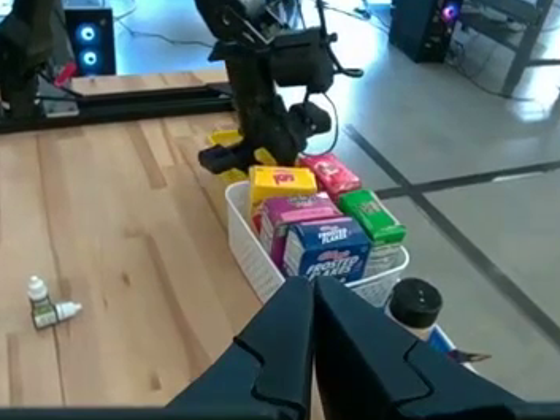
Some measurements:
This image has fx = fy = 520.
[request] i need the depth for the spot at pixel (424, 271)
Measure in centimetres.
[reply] 191.4
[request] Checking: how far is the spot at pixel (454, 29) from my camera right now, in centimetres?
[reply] 347.7
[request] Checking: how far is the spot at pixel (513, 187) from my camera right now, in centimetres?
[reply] 244.5
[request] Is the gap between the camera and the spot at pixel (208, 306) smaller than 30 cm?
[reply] No
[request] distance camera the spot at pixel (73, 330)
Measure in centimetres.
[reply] 52.5
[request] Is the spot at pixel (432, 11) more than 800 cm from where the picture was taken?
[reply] No
